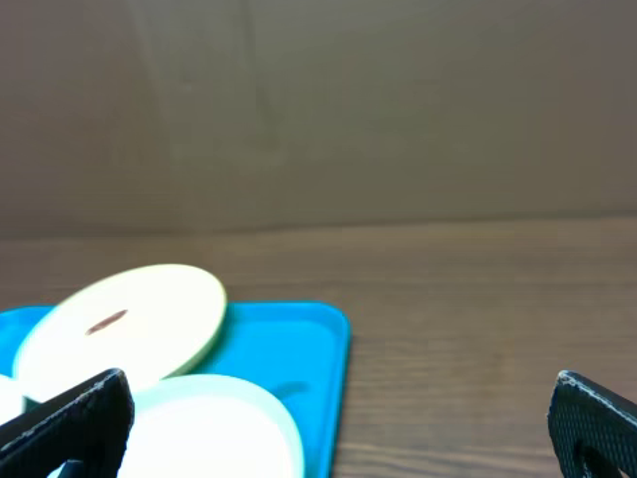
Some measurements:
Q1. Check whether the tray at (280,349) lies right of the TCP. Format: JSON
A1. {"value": false}

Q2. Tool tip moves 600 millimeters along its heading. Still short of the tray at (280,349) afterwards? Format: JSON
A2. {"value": false}

